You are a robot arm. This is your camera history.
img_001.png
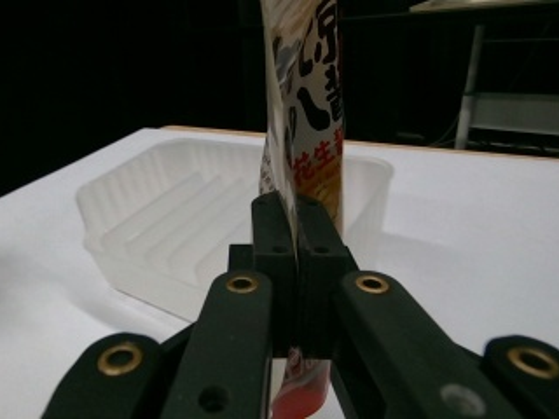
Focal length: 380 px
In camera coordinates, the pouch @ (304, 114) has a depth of 9.8 cm.
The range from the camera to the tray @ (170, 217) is 31.6 cm.
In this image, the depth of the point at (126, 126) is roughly 139.8 cm.
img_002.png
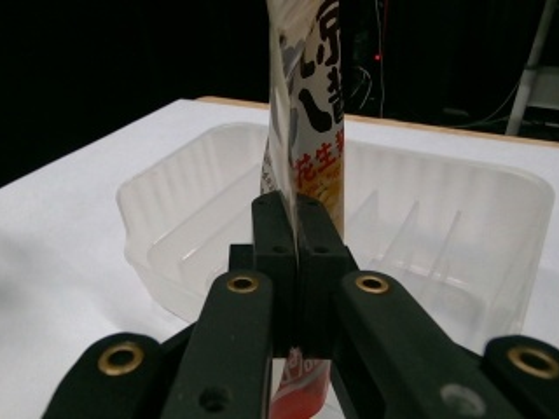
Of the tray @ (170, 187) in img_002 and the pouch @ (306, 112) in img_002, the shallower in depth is the pouch.
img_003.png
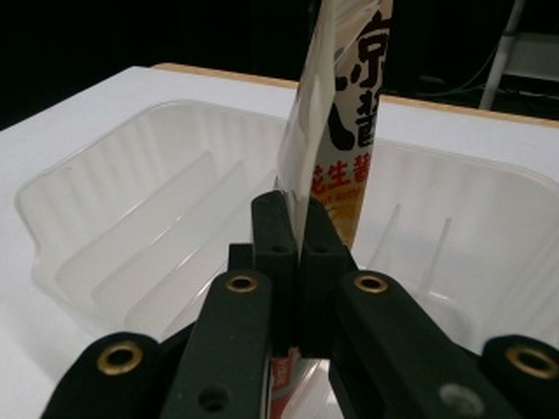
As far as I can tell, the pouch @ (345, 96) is 9.7 cm from the camera.
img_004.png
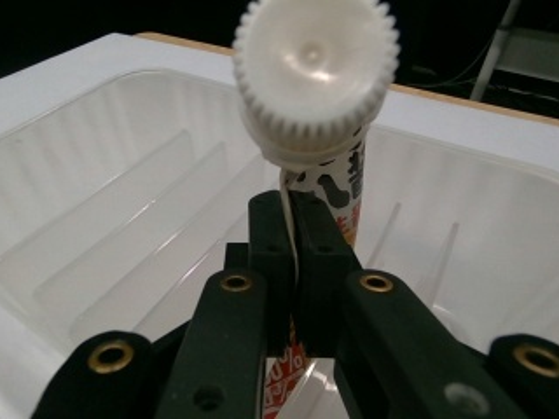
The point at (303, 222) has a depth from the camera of 9.0 cm.
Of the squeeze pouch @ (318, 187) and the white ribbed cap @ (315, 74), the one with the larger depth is the squeeze pouch.
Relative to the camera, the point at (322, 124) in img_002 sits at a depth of 9.9 cm.
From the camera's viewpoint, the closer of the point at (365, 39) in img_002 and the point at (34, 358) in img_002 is the point at (34, 358) in img_002.
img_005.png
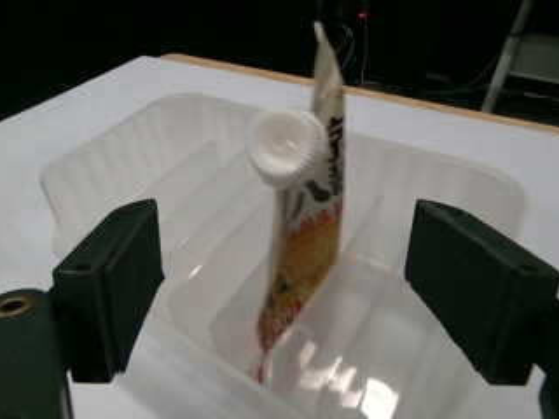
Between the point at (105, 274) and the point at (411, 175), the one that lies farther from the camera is the point at (411, 175).
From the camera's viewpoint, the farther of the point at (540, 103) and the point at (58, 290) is the point at (540, 103).
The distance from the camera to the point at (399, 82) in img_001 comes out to 158.4 cm.
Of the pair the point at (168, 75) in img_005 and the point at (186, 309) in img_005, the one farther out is the point at (168, 75) in img_005.
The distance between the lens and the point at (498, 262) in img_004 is 17.1 cm.
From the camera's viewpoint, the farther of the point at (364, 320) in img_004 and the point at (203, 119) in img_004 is the point at (203, 119) in img_004.
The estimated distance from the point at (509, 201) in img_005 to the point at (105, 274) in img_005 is 18.2 cm.
